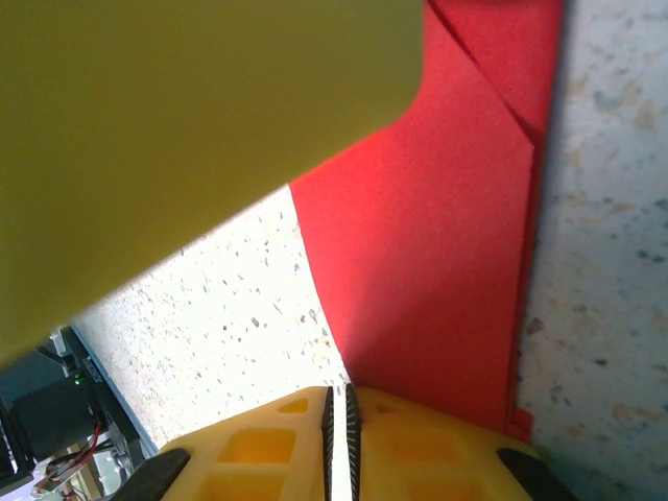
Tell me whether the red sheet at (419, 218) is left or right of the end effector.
I'm going with right.

